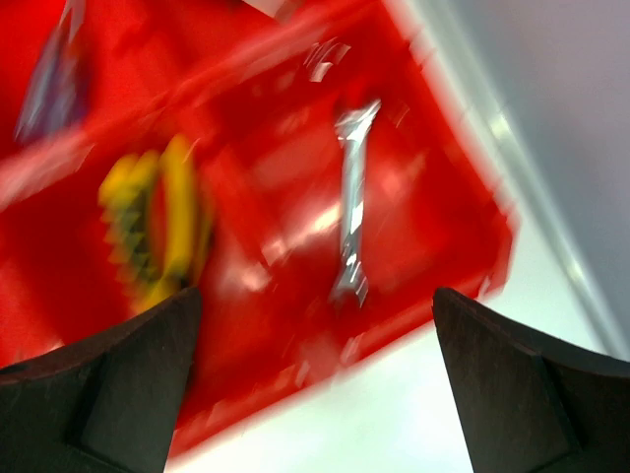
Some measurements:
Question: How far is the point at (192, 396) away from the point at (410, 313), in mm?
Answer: Straight-line distance, the point at (192, 396) to the point at (410, 313): 152 mm.

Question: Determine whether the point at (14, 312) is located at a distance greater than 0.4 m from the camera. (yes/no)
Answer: No.

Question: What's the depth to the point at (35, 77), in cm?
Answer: The depth of the point at (35, 77) is 25.1 cm.

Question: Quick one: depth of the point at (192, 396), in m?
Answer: The z-distance from the camera to the point at (192, 396) is 0.253 m.

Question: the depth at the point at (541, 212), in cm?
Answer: The point at (541, 212) is at a depth of 27.8 cm.

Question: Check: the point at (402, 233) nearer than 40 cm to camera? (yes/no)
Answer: Yes.

